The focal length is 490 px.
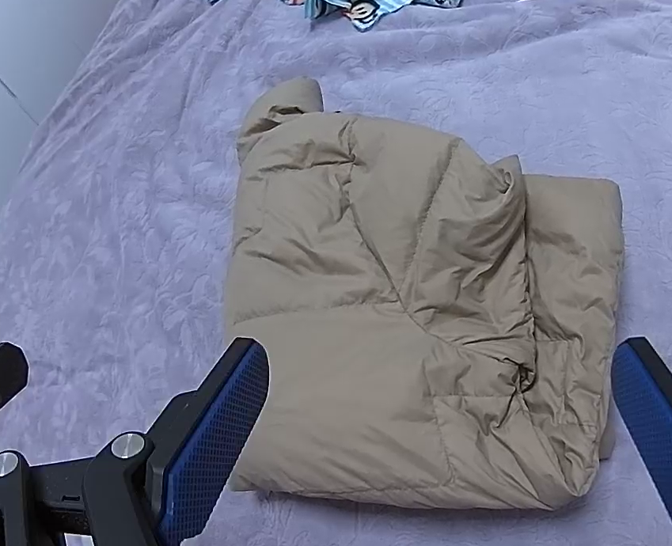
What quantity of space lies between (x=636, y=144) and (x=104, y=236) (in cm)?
63.8

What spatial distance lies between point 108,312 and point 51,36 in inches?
63.09

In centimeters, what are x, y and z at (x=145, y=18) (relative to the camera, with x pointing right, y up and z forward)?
(-41.1, 48.5, 82.8)

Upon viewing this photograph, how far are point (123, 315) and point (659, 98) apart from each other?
2.111 ft

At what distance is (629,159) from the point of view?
0.387 m

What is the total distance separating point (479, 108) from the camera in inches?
18.95

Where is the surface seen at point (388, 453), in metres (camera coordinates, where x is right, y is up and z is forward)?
(0.026, -0.104, 0.266)

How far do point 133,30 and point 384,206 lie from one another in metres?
0.773

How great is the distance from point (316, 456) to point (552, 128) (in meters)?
0.378

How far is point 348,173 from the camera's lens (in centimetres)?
36.2

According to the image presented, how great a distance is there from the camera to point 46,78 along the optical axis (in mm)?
1538

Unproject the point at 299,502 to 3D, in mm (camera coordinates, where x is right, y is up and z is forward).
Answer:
(-37, -185, 361)

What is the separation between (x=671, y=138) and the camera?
37.6 centimetres

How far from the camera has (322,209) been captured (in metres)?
0.351

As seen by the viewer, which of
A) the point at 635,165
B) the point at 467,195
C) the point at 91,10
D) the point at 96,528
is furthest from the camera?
the point at 91,10

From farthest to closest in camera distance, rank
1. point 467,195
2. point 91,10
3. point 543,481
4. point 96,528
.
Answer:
point 91,10 > point 467,195 > point 543,481 > point 96,528

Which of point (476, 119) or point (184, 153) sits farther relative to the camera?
point (184, 153)

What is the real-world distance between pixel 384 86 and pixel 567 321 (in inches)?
14.44

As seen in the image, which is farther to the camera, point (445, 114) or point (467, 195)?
point (445, 114)

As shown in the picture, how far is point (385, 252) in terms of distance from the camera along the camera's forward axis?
12.62 inches

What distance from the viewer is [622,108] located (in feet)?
1.351

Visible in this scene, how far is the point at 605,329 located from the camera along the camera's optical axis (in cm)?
26.7

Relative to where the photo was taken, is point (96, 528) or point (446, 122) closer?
point (96, 528)
